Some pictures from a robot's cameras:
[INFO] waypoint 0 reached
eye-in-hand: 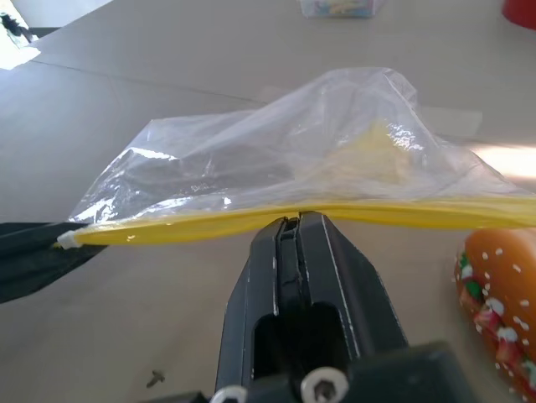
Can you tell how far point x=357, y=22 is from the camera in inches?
around 16.5 inches

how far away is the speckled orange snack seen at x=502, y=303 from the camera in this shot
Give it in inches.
around 5.4 inches

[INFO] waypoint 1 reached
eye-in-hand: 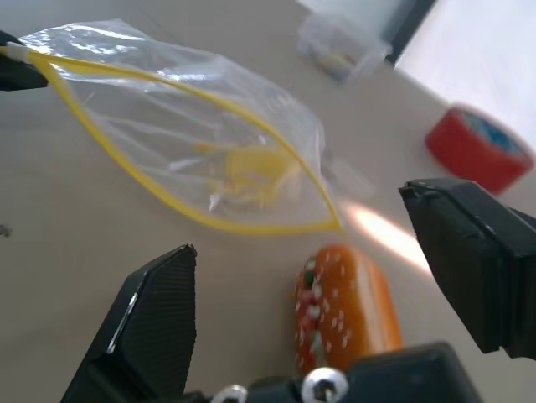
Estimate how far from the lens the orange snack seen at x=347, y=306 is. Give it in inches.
around 6.2 inches

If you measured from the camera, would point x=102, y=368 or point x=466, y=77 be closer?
point x=102, y=368

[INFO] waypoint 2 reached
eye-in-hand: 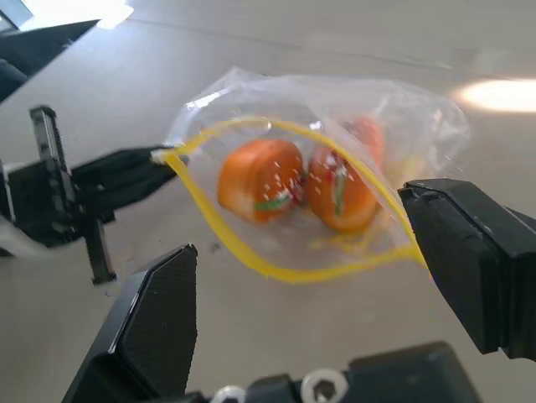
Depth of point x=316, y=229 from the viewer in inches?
around 9.3 inches

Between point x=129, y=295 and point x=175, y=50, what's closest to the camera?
point x=129, y=295

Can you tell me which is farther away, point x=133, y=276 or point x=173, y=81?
point x=173, y=81

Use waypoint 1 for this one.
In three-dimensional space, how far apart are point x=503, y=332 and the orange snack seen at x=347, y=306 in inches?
around 3.7 inches

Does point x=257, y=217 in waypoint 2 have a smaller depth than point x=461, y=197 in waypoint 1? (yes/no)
no

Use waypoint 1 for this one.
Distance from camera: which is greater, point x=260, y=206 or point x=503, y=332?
point x=260, y=206

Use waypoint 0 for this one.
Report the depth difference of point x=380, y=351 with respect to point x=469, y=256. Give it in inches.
around -3.9 inches

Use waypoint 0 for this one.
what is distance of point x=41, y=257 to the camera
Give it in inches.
around 4.9 inches

